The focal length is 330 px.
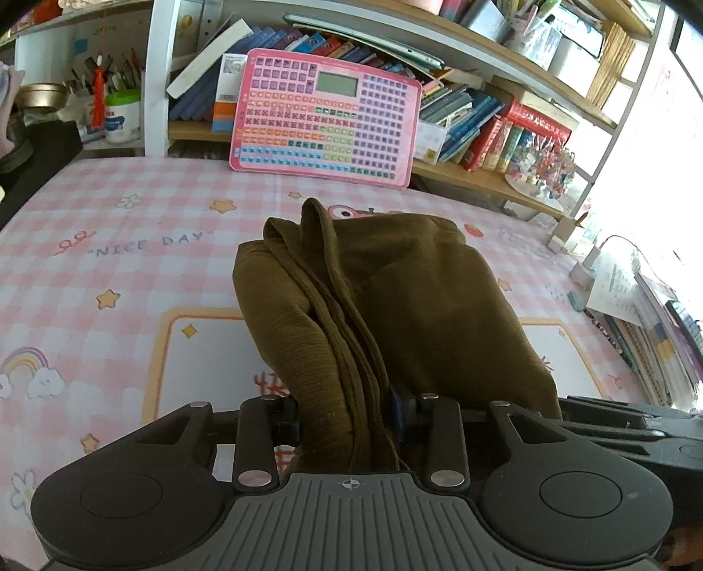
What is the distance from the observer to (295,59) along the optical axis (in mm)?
427

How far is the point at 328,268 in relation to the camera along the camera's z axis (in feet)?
0.50

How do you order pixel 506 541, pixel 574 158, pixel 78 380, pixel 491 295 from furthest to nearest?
1. pixel 574 158
2. pixel 78 380
3. pixel 491 295
4. pixel 506 541

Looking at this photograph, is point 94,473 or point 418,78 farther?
point 418,78

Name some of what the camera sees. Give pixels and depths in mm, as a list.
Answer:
- bunched brown garment [396,308]: 152 mm
- pink checked mat [132,272]: 283 mm

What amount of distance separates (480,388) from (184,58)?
664 millimetres

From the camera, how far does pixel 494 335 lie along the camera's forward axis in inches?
5.66

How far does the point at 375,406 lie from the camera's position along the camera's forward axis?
0.12 metres

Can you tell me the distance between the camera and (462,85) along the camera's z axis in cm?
53.3

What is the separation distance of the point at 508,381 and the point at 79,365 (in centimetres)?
30.7

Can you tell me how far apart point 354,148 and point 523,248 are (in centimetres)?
36.2

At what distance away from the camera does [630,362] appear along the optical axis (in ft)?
1.32

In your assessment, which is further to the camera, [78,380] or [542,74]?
[542,74]

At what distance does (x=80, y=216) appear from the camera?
0.32 m

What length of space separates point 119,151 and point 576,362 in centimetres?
87.1

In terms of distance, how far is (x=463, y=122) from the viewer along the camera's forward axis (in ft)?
1.94

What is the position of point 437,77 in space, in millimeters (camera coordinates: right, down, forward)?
(168, -444, 519)

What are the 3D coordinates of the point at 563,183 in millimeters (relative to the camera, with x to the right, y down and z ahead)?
(536, -303, 666)
